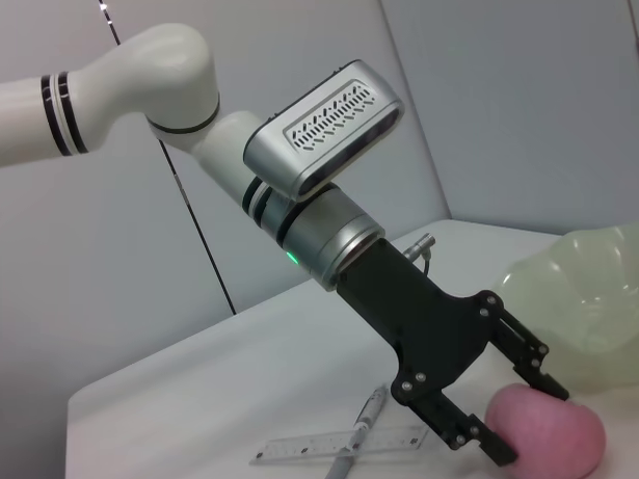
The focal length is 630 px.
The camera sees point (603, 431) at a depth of 369 mm.
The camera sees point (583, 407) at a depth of 374 mm.
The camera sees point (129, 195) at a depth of 855 mm.
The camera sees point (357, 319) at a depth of 719 mm.
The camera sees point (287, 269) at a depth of 950 mm.
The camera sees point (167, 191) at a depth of 877 mm.
